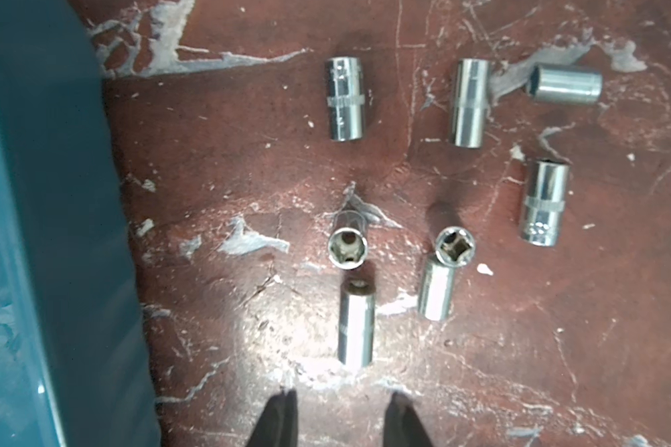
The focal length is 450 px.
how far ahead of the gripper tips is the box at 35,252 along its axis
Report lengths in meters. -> about 0.020 meters
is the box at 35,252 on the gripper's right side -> nope
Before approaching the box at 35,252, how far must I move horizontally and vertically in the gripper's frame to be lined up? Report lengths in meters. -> left by 0.069 meters; up by 0.024 meters
